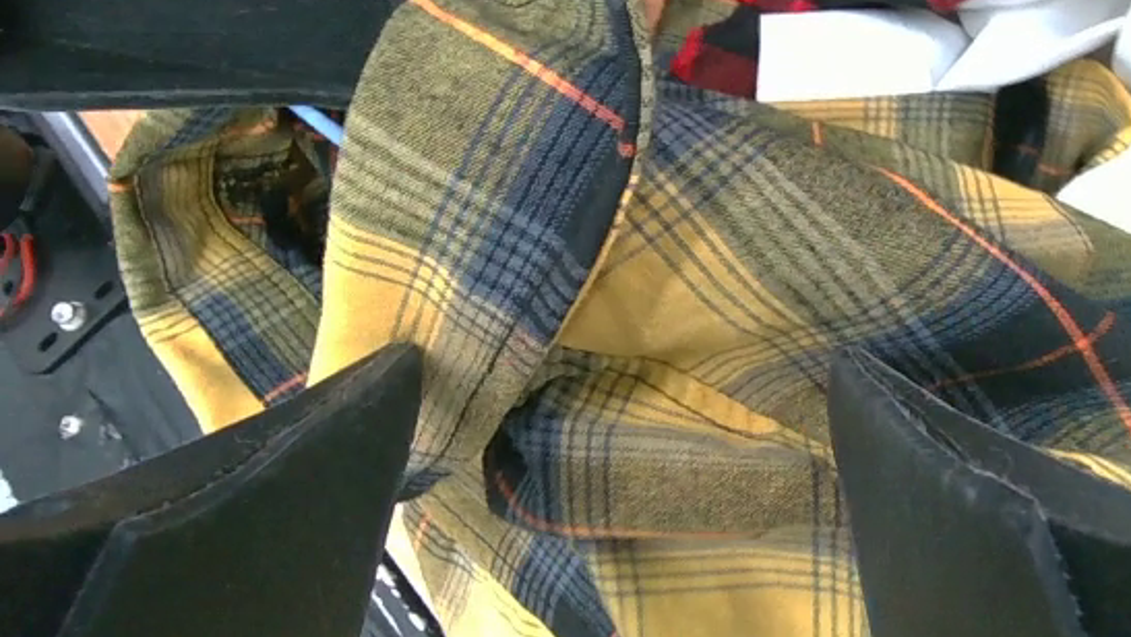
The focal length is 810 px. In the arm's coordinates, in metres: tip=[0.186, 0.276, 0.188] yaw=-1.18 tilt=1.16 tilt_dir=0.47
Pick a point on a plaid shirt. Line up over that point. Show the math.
Plaid shirt: at (631, 261)
Going straight down, the gripper lands at: (630, 374)
Gap right in the picture ≈ 0.005 m
Gap up in the picture ≈ 0.016 m
Picture right, in the arm's axes = (cos(yaw), sin(yaw)) = (cos(-1.18), sin(-1.18)) = (0.381, -0.925)
Picture up, in the arm's axes = (-sin(yaw), cos(yaw)) = (0.925, 0.381)
Move = gap right * picture right + gap up * picture up = 0.005 * (0.381, -0.925) + 0.016 * (0.925, 0.381) = (0.017, 0.001) m
Goal = tip + move = (0.186, 0.276) + (0.017, 0.001) = (0.203, 0.277) m
Distance to move = sqrt(0.017^2 + 0.001^2) = 0.017 m
Lined up before the move (within 0.02 m)? 0.017 < 0.02, so yes
